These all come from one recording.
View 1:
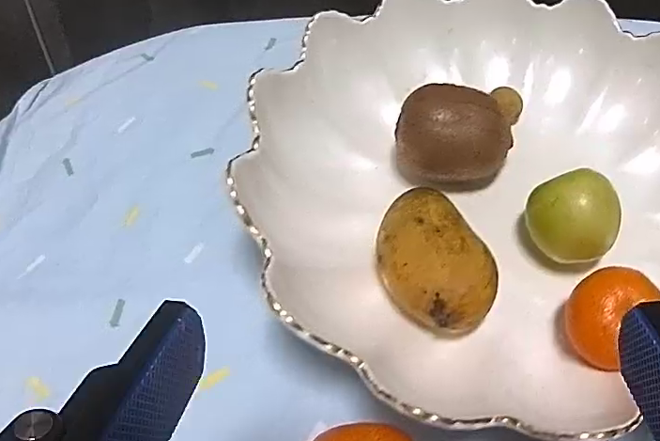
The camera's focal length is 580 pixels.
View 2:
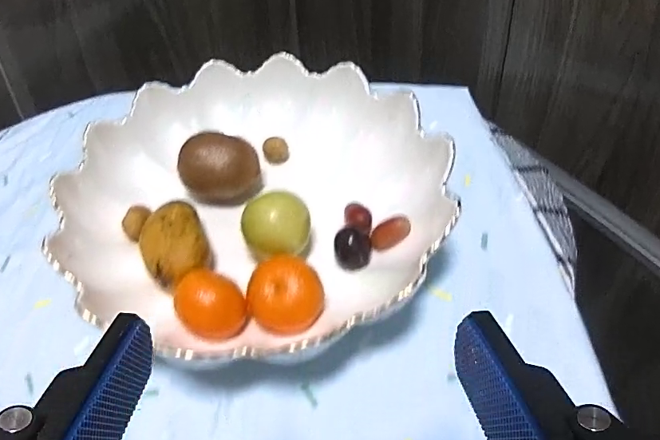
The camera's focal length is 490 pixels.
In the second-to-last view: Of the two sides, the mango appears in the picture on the right.
